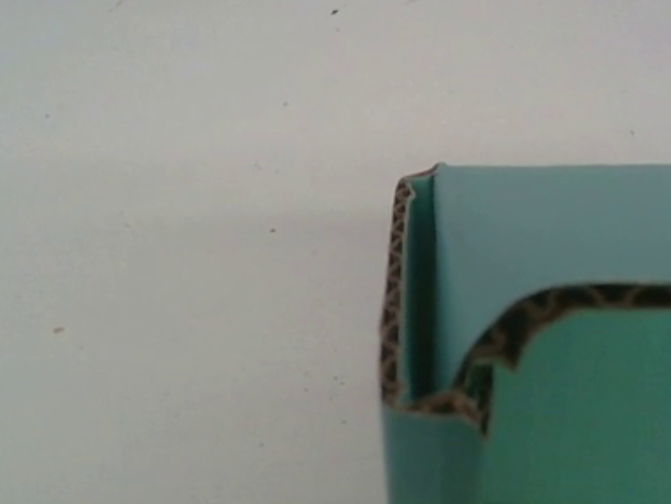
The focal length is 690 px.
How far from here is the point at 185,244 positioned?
277 millimetres

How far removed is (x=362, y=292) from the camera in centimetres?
26.0

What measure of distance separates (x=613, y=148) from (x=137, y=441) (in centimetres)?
23.5

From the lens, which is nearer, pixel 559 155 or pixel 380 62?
pixel 559 155

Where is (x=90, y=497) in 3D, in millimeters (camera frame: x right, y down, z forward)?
(-75, 75, 213)

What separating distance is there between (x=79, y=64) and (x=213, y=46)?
64 mm

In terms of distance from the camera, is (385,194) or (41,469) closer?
(41,469)

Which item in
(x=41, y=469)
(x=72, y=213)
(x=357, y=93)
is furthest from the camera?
(x=357, y=93)

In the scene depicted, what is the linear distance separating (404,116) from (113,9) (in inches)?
6.75

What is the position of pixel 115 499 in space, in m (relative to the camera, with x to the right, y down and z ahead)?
(-0.067, 0.076, 0.213)

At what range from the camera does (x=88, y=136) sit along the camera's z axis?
320 mm

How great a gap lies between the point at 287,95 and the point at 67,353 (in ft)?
0.51

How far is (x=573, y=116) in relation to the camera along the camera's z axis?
0.32 m

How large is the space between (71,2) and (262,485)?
0.29 m

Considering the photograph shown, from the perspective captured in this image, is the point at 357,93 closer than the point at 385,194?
No

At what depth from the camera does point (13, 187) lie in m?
0.30

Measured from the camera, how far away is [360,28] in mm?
369

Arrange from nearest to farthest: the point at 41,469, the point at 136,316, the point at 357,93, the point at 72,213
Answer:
the point at 41,469 → the point at 136,316 → the point at 72,213 → the point at 357,93

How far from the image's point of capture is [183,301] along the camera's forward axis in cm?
26.0

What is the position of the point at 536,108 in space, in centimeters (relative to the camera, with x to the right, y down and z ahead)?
(9.6, -6.9, 32.6)

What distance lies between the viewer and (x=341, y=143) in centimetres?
31.3

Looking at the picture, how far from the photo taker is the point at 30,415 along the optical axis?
233 millimetres
